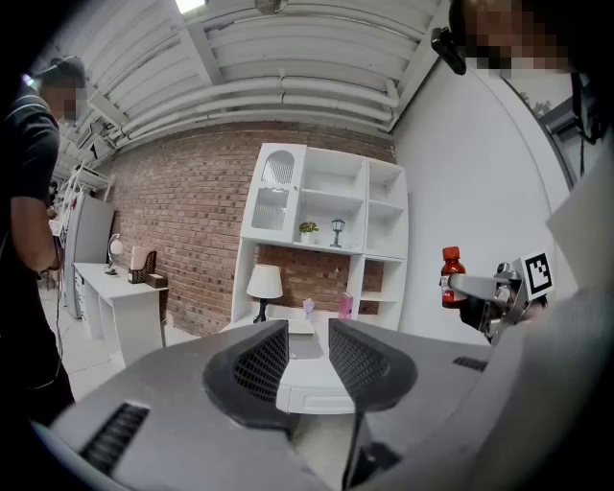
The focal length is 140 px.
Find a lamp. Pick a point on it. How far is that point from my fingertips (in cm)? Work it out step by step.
Where the fingertips would meet: pixel (316, 311), depth ≈ 11.0 cm
Lamp: pixel (265, 282), depth ≈ 76.6 cm
Forward = object depth - fingertip depth = 76.6 - 11.0 = 65.6 cm
Right of the fingertips ≈ -23.5 cm
Down from the fingertips ≈ 15.4 cm
Straight-line distance = √(forward² + right² + down²) = √(65.6² + (-23.5)² + 15.4²) = 71.4 cm
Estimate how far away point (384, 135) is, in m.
1.260
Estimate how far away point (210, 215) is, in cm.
109.7
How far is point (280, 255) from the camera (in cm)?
107.9
